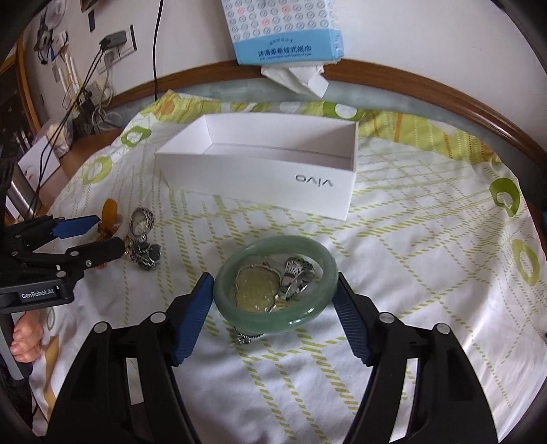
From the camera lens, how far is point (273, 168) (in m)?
0.145

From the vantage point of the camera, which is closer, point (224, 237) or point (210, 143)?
point (224, 237)

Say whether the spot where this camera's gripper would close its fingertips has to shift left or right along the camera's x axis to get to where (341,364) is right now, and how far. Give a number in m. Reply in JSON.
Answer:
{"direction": "right", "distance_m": 0.037}

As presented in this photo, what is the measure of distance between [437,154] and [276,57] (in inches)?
10.41

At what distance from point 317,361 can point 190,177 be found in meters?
0.178

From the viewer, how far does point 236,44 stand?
8.72 inches

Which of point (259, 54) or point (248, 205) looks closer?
point (248, 205)

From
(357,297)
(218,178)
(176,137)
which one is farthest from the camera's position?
(176,137)

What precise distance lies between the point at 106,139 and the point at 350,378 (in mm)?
769

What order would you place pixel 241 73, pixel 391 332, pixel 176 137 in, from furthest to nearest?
1. pixel 241 73
2. pixel 176 137
3. pixel 391 332

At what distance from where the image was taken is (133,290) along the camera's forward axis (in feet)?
0.430

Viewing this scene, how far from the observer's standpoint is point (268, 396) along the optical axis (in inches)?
3.32

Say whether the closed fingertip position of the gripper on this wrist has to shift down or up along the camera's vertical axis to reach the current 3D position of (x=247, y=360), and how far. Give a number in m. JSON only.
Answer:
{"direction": "down", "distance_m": 0.039}

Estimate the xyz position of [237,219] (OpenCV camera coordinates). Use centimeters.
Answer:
(-2.8, -0.3, 16.8)

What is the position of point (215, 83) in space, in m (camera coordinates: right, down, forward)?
(-0.112, -0.279, 0.340)

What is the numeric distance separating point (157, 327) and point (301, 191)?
0.125 m

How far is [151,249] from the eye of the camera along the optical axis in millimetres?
149

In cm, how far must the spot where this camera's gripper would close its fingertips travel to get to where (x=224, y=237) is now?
5.4

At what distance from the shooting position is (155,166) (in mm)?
245

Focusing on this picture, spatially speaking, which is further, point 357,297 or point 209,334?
point 209,334

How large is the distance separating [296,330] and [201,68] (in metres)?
0.444

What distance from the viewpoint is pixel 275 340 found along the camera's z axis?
10.6cm

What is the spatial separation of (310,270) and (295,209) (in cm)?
5.8

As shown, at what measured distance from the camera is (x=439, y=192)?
17.4cm

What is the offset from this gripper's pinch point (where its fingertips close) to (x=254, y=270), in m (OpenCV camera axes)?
(-0.012, -0.009, -0.006)

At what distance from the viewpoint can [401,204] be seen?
166 mm

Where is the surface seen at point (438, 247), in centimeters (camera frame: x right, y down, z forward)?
(13.5, 1.9, 13.2)
